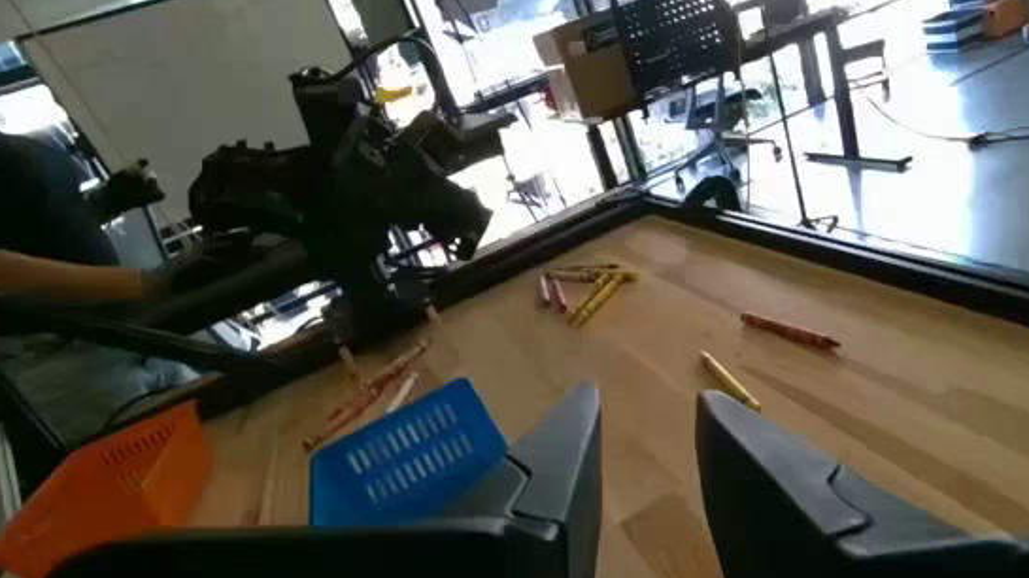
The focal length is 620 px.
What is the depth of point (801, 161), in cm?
362.8
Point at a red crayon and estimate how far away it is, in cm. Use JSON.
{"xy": [797, 335], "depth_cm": 44.8}
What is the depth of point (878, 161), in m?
3.174
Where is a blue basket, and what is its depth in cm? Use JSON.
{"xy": [395, 469], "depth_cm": 42.2}
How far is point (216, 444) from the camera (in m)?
0.614
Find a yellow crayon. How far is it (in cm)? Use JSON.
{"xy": [718, 373], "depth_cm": 43.6}
